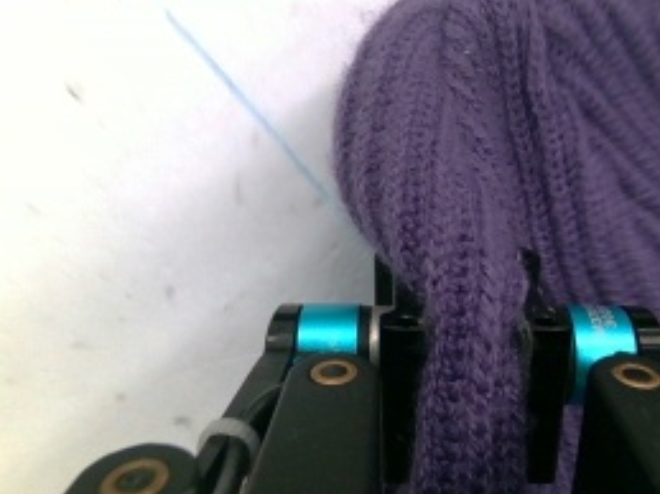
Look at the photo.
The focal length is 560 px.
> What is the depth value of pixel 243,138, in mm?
~143 mm.
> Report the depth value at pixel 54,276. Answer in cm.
~14.6 cm.
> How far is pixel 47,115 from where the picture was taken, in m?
~0.154 m.
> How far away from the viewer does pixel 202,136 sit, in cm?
~14.5 cm.
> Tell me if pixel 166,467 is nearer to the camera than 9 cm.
Yes.
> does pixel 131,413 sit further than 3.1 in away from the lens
Yes.
